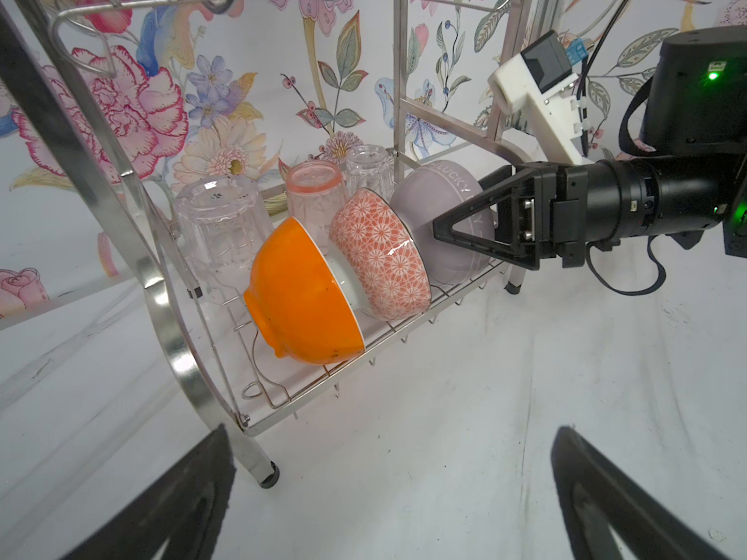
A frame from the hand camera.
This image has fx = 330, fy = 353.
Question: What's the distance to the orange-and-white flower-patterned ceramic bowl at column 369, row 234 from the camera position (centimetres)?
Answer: ~25.0 centimetres

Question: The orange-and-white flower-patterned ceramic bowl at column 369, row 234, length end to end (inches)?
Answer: ~4.0 inches

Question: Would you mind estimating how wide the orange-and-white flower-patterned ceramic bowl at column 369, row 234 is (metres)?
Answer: ~0.048 metres

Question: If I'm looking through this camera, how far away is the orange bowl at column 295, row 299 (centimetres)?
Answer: ~22.5 centimetres

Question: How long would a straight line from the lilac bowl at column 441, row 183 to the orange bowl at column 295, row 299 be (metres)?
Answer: ~0.148 metres

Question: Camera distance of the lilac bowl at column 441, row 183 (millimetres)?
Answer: ~278 millimetres

